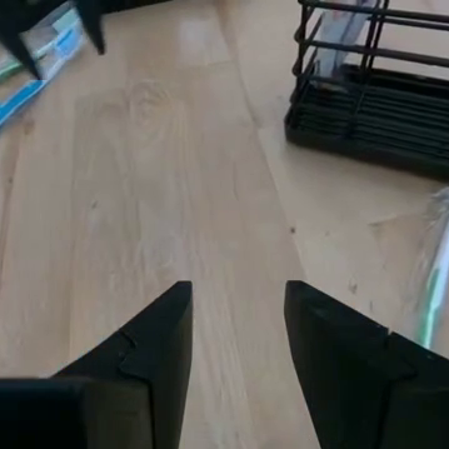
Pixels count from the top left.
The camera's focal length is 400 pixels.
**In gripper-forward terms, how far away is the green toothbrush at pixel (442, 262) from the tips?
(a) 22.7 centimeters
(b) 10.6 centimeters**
(b) 10.6 centimeters

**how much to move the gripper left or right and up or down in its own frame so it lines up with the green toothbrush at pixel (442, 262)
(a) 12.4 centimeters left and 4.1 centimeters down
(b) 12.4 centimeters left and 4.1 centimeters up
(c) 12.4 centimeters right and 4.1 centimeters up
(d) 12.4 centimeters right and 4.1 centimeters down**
(d) 12.4 centimeters right and 4.1 centimeters down

